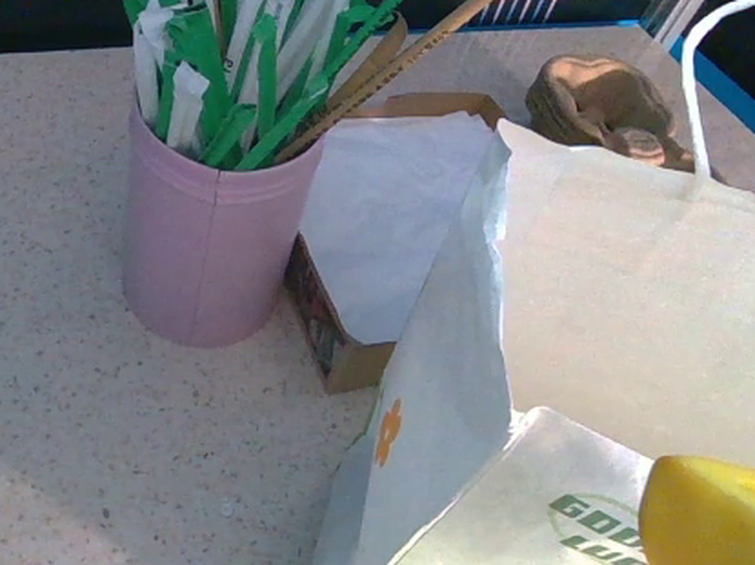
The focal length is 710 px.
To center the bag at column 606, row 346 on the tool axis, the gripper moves 13 cm to the right and 10 cm down.
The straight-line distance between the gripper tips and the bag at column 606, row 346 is 23 cm.
